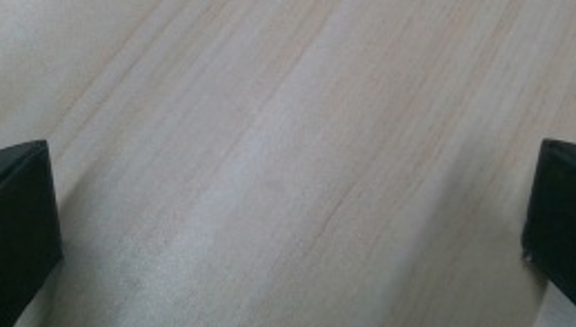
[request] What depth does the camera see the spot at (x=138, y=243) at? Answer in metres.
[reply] 0.098 m
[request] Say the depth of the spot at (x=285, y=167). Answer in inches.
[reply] 4.2 in
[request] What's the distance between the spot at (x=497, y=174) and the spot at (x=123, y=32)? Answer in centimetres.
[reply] 9.4 cm
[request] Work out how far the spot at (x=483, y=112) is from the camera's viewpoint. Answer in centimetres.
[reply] 11.6 cm
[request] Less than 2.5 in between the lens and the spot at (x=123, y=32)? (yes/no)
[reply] no
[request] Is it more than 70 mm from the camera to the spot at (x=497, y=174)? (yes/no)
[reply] yes
